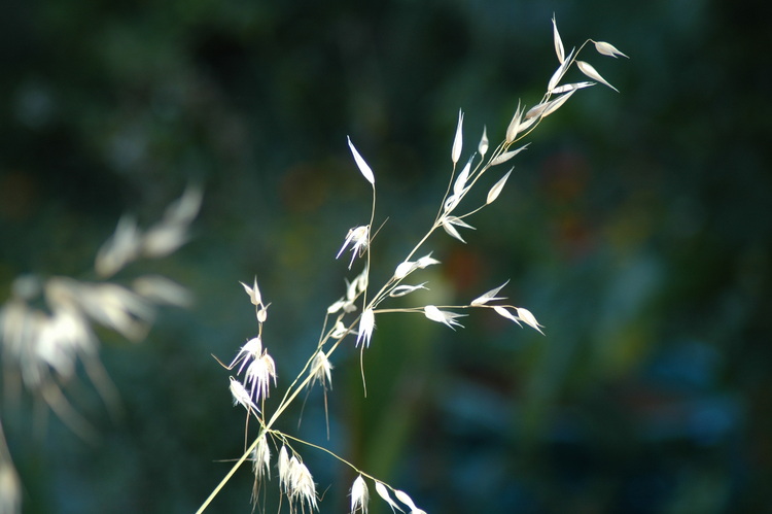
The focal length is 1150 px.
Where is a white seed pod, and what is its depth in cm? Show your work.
Position in the image: (458, 139)
Edge pixels: (454, 165), (460, 109)
Size in the image = sqrt((460 - 454)**2 + (165 - 109)**2) = 56 px
Physical size ~ 1.0 cm
Distance from the camera = focal length * physical size / size in the image = 1150 * 1.0 / 56 = 20.5 cm
